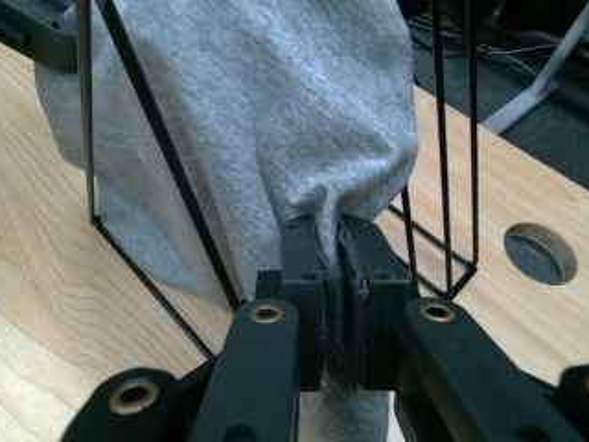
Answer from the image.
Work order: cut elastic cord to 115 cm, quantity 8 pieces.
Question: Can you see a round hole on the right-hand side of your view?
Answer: Yes, there is one.

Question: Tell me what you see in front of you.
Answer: My black gripper jaws are pinching a piece of grey fabric, with thin black wire frames around it on a light wooden surface.

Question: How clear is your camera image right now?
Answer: The image is a little soft and grainy, but the main things in it are easy to make out.

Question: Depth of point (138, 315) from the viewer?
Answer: 22.2 centimetres.

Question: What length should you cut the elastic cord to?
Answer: The elastic cord should be cut to 115 cm.

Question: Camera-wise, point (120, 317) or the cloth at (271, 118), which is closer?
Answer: The cloth at (271, 118).

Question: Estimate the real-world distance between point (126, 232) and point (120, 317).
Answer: 5.2 centimetres.

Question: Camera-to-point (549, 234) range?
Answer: 28.5 centimetres.

